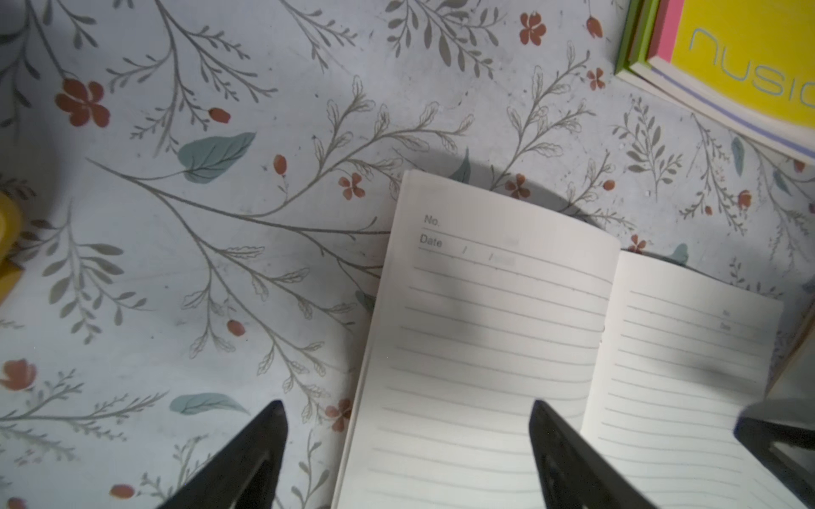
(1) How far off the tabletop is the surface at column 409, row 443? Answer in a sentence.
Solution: The surface at column 409, row 443 is 0.7 in above the tabletop.
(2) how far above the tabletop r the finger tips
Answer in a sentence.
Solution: To bring its tips level with the tabletop, the hand must descend 1.9 in.
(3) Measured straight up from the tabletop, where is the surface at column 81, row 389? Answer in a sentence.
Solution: Relative to the tabletop, the height of the surface at column 81, row 389 is 0.0 in.
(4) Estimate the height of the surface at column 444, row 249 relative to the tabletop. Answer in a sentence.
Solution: Measured up from the tabletop, the surface at column 444, row 249 is at 1.0 in.
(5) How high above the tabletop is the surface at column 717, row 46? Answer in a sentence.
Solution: Relative to the tabletop, the height of the surface at column 717, row 46 is 0.9 in.
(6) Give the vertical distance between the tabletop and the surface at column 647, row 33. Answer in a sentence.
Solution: The surface at column 647, row 33 is 0.7 in above the tabletop.
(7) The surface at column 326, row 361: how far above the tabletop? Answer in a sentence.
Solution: Measured up from the tabletop, the surface at column 326, row 361 is at 0.0 in.
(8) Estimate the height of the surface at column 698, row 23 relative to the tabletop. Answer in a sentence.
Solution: The surface at column 698, row 23 is 0.9 in above the tabletop.
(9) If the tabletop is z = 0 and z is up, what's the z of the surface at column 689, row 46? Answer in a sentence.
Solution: Measured up from the tabletop, the surface at column 689, row 46 is at 0.9 in.
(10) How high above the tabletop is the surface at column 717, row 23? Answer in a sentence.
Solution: The surface at column 717, row 23 is 0.9 in above the tabletop.
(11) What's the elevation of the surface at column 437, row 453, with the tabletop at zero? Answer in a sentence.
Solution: Measured up from the tabletop, the surface at column 437, row 453 is at 0.8 in.
